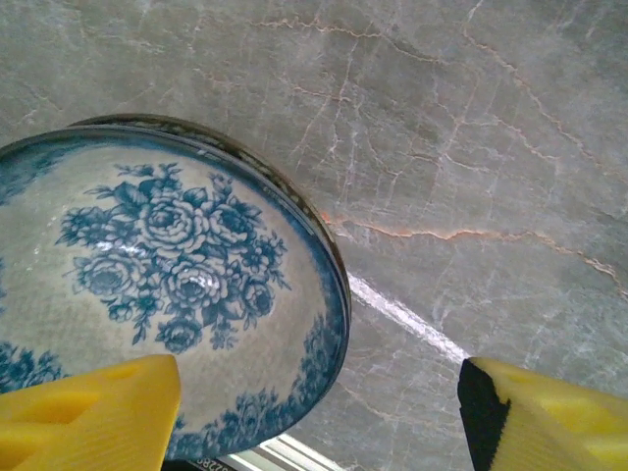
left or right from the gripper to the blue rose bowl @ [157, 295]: left
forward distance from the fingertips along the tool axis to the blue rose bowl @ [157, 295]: 2.4 inches
